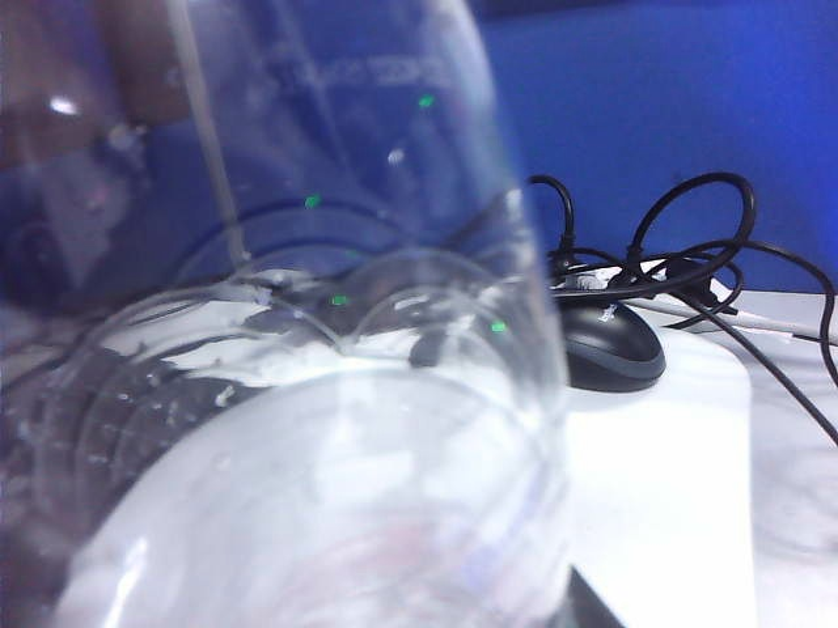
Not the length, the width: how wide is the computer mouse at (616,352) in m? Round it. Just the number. 0.04
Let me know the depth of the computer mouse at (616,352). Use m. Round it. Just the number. 0.28
